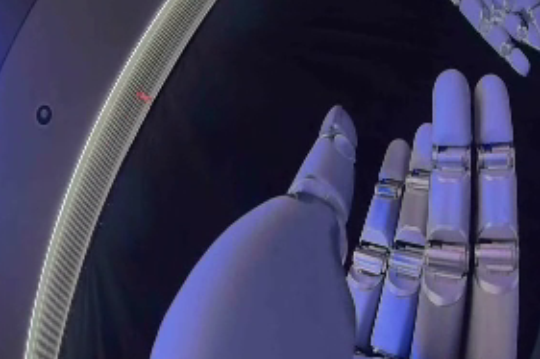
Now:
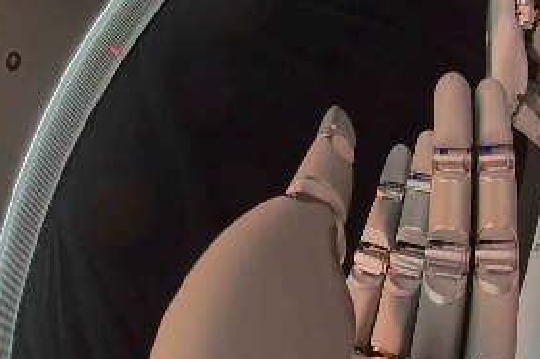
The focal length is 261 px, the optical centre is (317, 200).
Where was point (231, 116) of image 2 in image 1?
[263, 152]
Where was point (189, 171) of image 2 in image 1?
[224, 211]
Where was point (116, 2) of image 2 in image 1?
[140, 49]
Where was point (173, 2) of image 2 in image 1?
[197, 43]
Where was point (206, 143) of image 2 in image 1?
[240, 181]
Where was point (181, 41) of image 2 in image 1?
[207, 81]
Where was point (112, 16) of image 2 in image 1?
[138, 62]
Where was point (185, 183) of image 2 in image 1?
[221, 223]
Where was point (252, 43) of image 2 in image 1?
[278, 76]
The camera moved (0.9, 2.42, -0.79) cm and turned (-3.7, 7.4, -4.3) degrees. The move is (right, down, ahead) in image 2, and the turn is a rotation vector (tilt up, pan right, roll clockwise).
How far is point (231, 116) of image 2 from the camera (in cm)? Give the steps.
Match in image 1: (263, 152)
Lens distortion: too large to triangulate
Estimated depth ≈ 75.4 cm
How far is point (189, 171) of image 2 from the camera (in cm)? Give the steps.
Match in image 1: (224, 211)
Lens distortion: too large to triangulate
Estimated depth ≈ 74.1 cm
